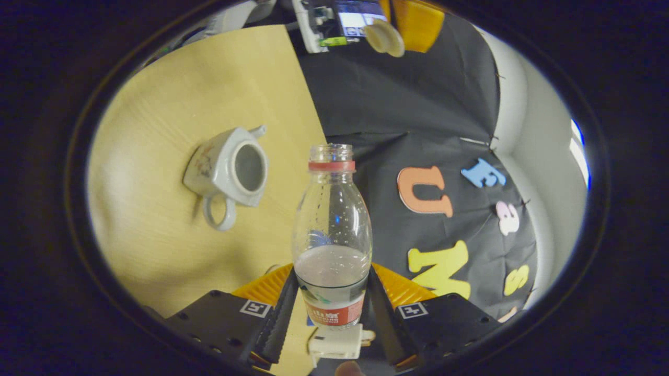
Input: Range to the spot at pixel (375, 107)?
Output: 35.0 inches
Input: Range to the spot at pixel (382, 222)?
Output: 28.0 inches
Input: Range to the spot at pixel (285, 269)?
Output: 4.8 inches
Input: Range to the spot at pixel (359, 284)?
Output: 4.3 inches
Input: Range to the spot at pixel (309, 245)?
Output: 4.1 inches
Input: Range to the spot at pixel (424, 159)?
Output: 36.9 inches
